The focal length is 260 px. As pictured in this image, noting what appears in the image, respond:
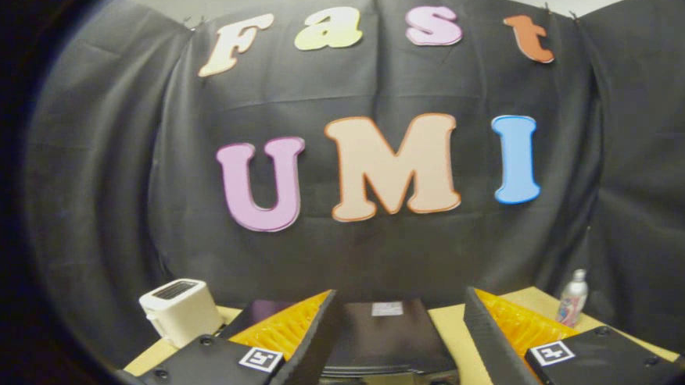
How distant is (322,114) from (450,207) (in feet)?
1.561

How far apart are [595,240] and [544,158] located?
0.471 metres

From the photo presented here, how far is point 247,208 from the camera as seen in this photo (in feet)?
2.439

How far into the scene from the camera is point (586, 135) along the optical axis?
605 millimetres

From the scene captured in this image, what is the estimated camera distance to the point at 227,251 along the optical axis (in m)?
0.745

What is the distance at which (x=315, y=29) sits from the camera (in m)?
0.721

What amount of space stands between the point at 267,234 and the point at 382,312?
46.9 centimetres

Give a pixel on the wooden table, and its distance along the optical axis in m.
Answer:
(462,339), 0.487 m

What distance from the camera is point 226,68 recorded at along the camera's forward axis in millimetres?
750

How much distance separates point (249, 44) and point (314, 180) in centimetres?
63.5

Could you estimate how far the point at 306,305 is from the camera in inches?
4.92

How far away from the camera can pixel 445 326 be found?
22.24 inches

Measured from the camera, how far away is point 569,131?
61.4cm

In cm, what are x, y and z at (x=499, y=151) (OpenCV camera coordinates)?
(46.5, -14.5, 66.0)

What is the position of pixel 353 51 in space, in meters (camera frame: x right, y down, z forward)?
(0.004, -0.516, 0.707)
